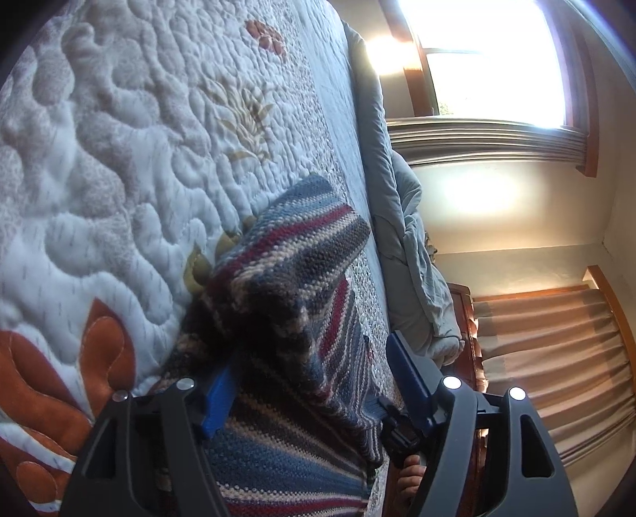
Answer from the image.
whats closer to the camera pixel (439, 210) or pixel (403, 82)
pixel (403, 82)
Estimate the distance from the camera to pixel (461, 90). In meters, please.
1.26 meters
Find the difference in distance from the camera, pixel (447, 119) versus pixel (173, 125). In meters, please.
1.21 meters
Find out if pixel (440, 343) is farther than 2 meters from the camera
Yes or no?
no
What is the distance between the camera and pixel (338, 173)? In meters, please.
0.47 meters
